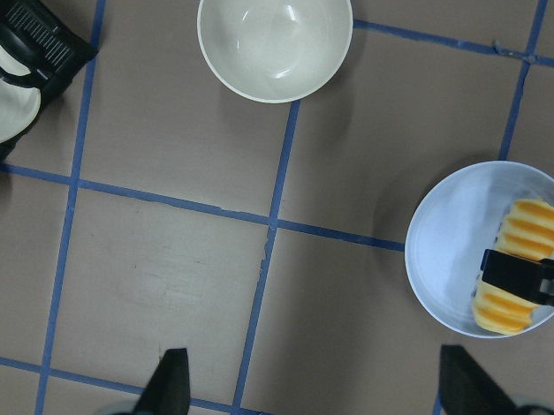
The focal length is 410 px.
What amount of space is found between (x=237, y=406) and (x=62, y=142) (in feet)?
1.25

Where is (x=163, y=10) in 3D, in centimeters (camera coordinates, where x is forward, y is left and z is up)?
(46.3, 12.8, 22.3)

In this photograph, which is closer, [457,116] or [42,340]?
[457,116]

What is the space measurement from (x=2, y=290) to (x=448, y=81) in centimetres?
58.3

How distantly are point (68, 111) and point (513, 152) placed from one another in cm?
51.5

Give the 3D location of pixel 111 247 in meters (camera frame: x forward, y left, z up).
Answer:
(0.491, 0.197, -0.048)

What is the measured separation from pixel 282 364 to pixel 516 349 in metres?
0.28

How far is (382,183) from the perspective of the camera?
473 millimetres

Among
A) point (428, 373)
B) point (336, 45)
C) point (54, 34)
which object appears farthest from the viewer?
point (428, 373)

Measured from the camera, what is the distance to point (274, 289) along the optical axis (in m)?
0.49

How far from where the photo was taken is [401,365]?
1.617ft

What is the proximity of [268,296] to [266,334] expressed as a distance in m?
0.05

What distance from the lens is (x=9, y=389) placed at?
0.51 metres

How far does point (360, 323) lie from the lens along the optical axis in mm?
490

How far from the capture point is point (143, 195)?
48.4 cm

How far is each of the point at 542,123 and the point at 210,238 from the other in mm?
402

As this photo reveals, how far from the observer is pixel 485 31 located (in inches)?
17.84

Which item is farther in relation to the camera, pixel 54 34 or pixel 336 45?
pixel 54 34

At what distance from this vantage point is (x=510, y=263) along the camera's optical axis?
372 mm

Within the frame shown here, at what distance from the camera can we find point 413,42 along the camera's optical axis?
0.46m

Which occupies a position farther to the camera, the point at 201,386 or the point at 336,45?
the point at 201,386

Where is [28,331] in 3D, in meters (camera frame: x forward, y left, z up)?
(0.504, 0.305, -0.153)

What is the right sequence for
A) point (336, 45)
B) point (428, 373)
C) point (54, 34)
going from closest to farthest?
point (336, 45) < point (54, 34) < point (428, 373)
